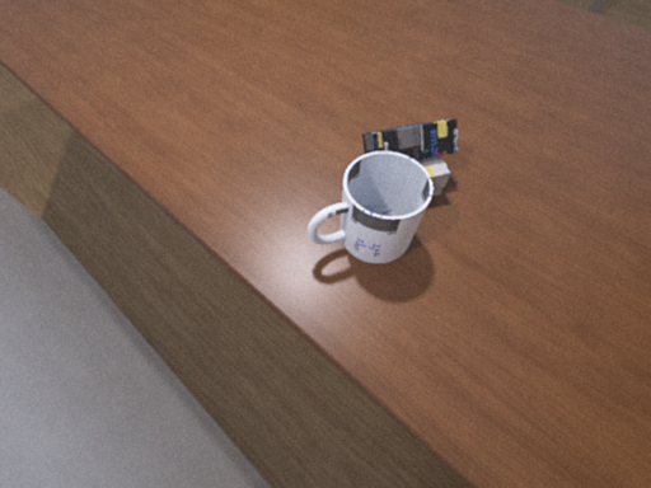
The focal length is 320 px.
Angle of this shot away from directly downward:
31 degrees
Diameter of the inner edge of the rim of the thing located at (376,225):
3.2 in
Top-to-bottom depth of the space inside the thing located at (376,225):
3.4 in
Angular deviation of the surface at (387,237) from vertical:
0 degrees
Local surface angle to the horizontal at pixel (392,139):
49 degrees
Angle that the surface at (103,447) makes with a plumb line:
0 degrees
